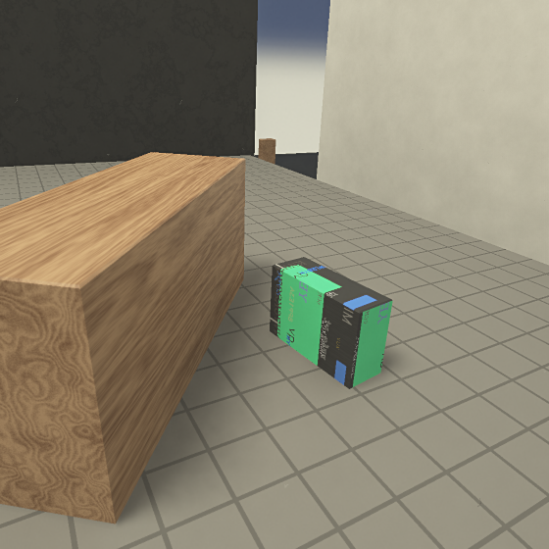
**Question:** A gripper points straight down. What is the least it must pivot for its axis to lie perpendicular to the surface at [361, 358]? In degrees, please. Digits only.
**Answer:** 90

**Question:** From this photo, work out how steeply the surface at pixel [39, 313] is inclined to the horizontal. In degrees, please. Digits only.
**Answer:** 90

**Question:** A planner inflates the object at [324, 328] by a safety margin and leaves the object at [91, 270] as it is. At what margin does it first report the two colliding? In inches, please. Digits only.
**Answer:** 1.4

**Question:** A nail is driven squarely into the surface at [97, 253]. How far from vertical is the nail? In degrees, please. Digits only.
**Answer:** 0

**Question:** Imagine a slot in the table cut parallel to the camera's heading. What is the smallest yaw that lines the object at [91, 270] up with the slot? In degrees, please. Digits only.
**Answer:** 8

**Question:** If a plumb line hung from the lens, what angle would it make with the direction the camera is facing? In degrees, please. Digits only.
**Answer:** 66

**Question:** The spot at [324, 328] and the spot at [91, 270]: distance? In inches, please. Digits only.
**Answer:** 6.1

